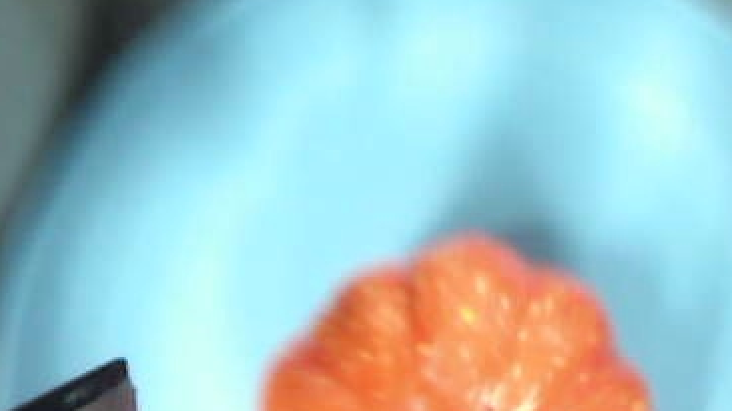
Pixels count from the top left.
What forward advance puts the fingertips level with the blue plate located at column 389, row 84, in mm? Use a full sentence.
The approach-axis offset between the TCP and the blue plate located at column 389, row 84 is 105 mm.
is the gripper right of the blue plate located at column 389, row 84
yes
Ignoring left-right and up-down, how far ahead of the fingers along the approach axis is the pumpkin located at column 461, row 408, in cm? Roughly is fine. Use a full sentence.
The approach-axis offset between the TCP and the pumpkin located at column 461, row 408 is 2 cm.
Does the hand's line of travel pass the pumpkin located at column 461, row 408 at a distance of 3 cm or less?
yes
